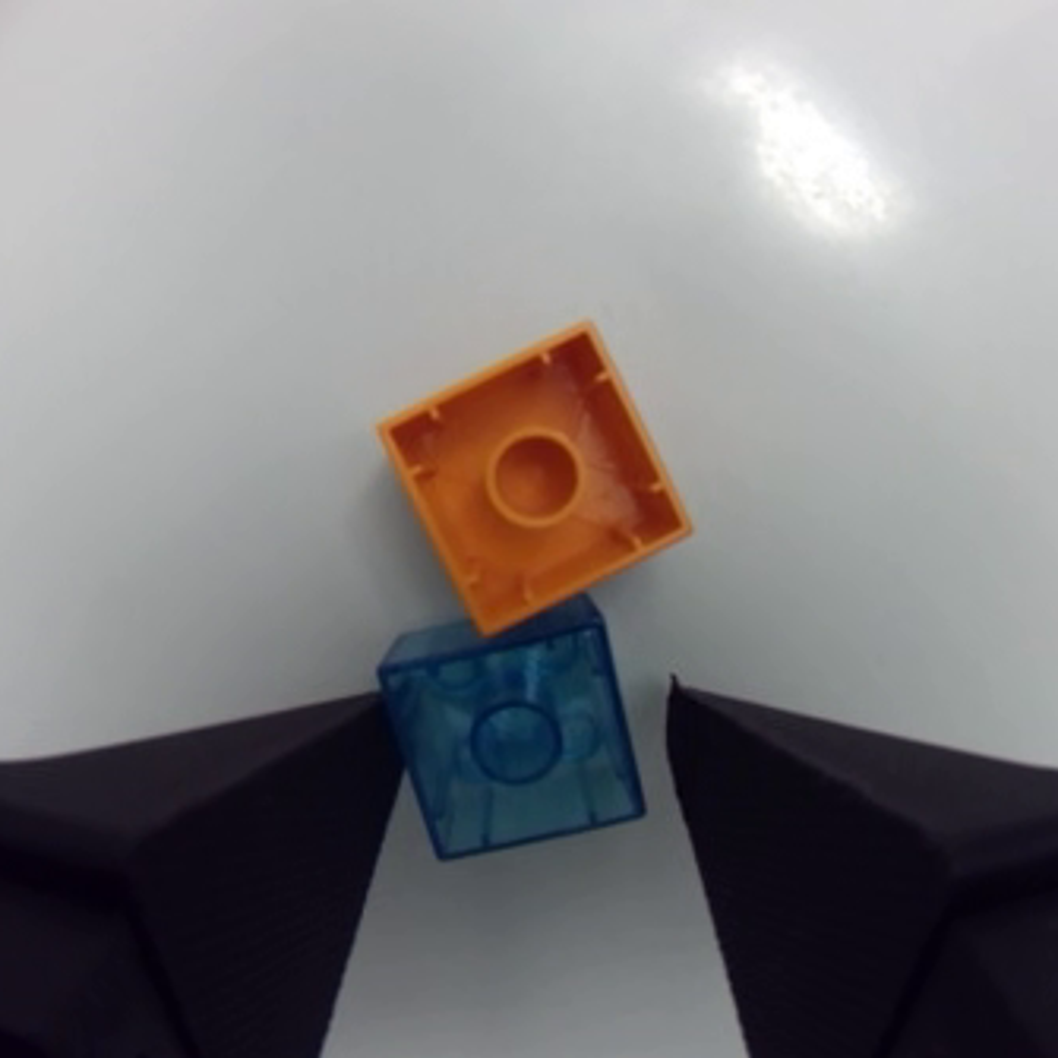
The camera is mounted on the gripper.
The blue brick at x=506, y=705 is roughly 3 centimetres across.
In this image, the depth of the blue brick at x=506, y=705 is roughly 10 centimetres.
